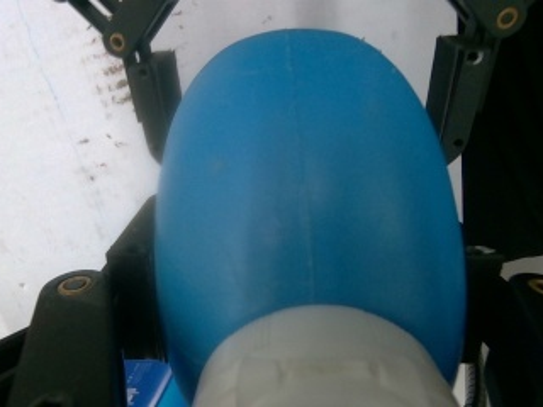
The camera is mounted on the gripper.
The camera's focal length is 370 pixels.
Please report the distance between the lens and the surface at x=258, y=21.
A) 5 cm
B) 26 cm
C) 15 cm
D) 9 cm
B) 26 cm

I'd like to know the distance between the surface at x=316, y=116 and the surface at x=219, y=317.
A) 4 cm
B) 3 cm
A) 4 cm

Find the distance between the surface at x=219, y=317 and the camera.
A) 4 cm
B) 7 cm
B) 7 cm

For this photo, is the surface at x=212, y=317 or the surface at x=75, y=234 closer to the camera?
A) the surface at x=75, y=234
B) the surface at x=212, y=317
B) the surface at x=212, y=317

